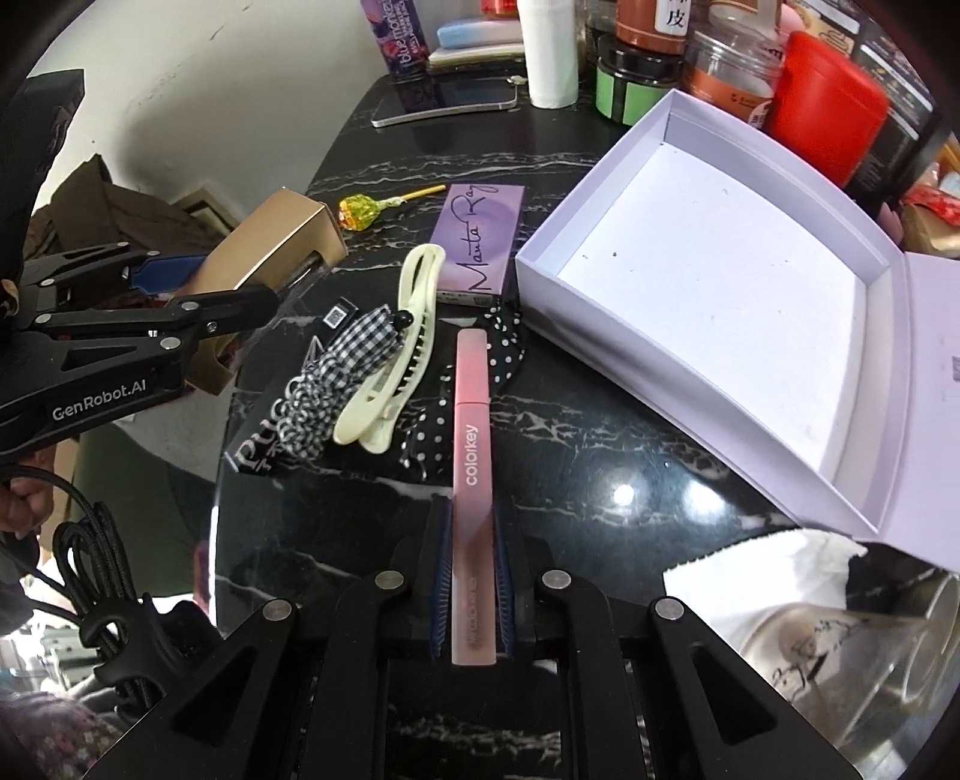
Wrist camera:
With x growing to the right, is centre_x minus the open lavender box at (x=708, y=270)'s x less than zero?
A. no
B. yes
B.
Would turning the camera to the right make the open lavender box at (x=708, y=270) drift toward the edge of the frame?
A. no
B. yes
A.
